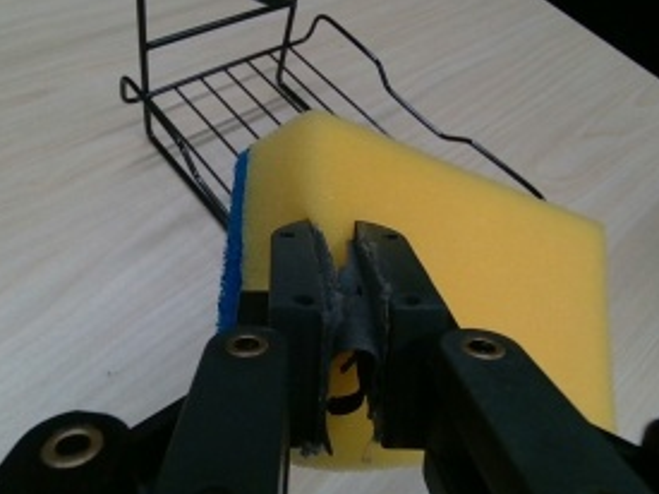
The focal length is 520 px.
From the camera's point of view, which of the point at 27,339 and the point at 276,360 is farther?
the point at 27,339

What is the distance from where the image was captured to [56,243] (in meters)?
0.26

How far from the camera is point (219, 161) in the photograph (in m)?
0.32

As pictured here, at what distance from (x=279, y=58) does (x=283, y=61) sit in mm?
29

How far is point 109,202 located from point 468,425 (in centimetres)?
26.1

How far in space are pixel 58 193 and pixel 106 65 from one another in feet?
0.36

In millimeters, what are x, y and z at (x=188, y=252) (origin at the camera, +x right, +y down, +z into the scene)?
(-77, 3, 277)

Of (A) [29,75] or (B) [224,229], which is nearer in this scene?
(B) [224,229]

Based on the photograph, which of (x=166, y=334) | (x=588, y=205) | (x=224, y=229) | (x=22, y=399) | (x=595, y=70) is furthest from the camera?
(x=595, y=70)

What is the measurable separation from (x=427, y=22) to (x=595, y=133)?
0.541 ft

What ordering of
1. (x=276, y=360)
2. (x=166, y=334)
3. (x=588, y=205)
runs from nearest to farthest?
(x=276, y=360), (x=166, y=334), (x=588, y=205)

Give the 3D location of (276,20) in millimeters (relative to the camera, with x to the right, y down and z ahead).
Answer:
(-43, -180, 407)

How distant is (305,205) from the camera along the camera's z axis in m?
0.12

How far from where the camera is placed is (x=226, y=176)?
31.2 cm

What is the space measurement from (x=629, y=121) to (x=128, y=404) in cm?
43.4

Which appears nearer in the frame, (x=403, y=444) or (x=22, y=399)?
(x=403, y=444)

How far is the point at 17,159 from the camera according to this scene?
0.28m

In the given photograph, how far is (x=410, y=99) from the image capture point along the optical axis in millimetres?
392

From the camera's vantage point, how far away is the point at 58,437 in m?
0.06

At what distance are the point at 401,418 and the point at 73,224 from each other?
9.50 inches

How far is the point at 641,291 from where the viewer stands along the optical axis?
342 mm

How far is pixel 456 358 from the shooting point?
0.07 m

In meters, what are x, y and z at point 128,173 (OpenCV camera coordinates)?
(-0.118, -0.043, 0.295)
